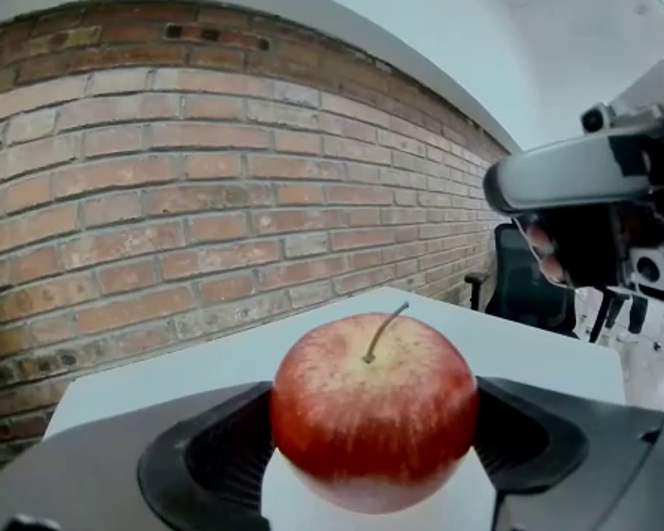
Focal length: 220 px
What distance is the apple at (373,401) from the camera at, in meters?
0.052 m
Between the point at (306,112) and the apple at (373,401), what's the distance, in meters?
0.569 m
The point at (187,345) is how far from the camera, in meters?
0.394 m
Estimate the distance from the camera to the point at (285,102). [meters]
0.437 m
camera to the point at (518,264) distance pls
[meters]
0.978 m
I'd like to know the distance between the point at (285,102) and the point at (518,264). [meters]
1.294 m
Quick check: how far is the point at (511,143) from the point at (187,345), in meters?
1.726 m
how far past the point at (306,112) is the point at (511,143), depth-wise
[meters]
0.544 m
